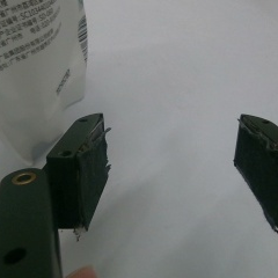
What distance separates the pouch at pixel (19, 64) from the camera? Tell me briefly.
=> That's 0.103m.
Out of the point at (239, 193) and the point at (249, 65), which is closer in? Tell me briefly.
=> That's the point at (239, 193).
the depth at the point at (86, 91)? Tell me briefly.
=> About 0.172m.
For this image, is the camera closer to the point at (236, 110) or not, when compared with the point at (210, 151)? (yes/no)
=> No
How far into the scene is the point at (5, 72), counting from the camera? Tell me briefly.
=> 0.100m from the camera.
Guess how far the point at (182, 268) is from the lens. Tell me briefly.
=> That's 0.116m.
